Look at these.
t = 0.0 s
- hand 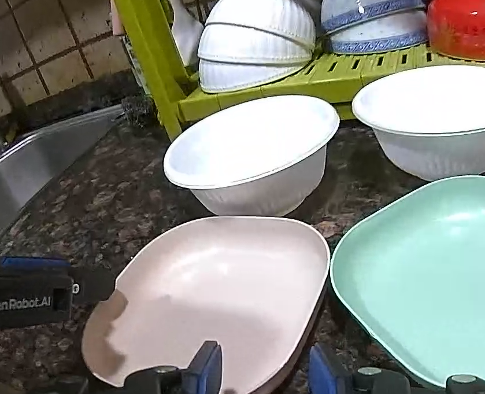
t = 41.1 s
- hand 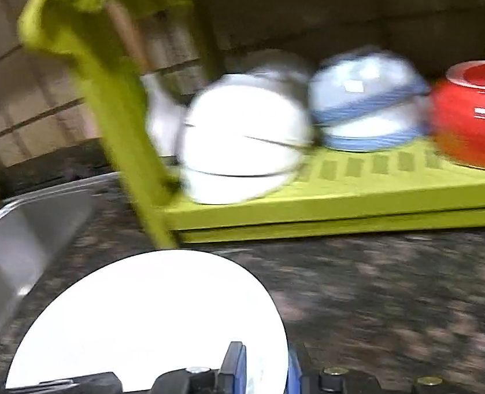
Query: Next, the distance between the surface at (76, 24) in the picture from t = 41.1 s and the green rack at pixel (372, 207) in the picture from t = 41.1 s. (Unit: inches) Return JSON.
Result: {"estimate_in": 11.5}
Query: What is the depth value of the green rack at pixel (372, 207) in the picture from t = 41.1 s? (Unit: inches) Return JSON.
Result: {"estimate_in": 13.3}
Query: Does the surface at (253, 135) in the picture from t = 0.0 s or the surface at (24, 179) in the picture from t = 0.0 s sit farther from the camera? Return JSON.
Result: {"estimate": "surface at (24, 179) in the picture from t = 0.0 s"}
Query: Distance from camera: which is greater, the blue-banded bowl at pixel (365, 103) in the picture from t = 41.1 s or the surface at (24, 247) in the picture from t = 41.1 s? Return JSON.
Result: {"estimate": "surface at (24, 247) in the picture from t = 41.1 s"}
